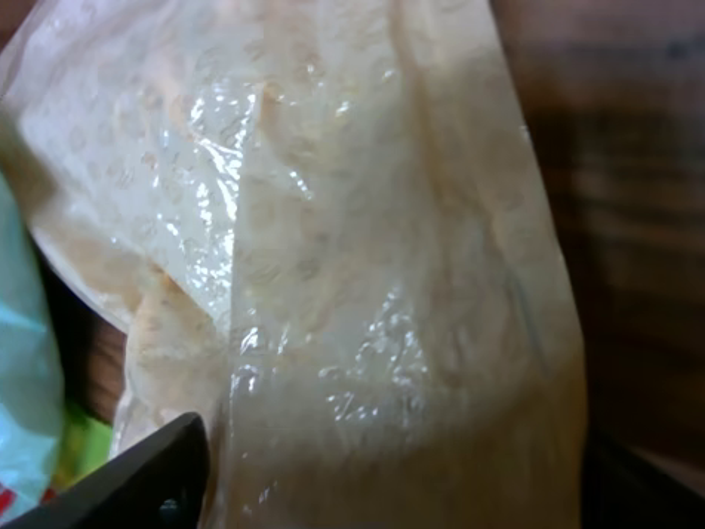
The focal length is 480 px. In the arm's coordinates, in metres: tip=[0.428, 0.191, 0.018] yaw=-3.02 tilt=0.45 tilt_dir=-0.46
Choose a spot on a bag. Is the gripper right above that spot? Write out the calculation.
Bag: at (265, 156)
Spot straight below the gripper: (376, 440)
Gap right in the picture ≈ -0.019 m
Gap up in the picture ≈ 0.055 m
Picture right, in the arm's axes = (cos(yaw), sin(yaw)) = (cos(-3.02), sin(-3.02)) = (-0.993, -0.121)
Picture up, in the arm's axes = (-sin(yaw), cos(yaw)) = (0.121, -0.993)
Move = gap right × picture right + gap up × picture up = -0.019 × (-0.993, -0.121) + 0.055 × (0.121, -0.993) = (0.026, -0.052) m
Goal = tip + move = (0.428, 0.191) + (0.026, -0.052) = (0.454, 0.139) m
Distance to move = √(0.026² + (-0.052)²) = 0.058 m
Lined up (within 0.02 m)? 0.058 ≥ 0.02, so no
